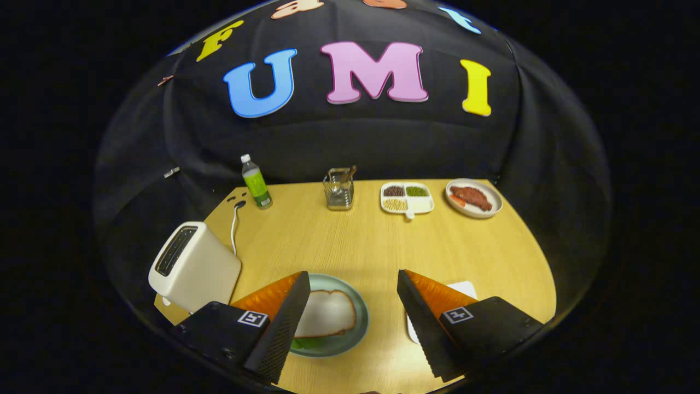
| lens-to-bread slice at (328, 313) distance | 24.6 cm |
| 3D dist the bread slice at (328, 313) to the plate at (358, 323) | 5.4 cm |
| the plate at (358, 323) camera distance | 23.3 cm |
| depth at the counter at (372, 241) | 41.6 cm |
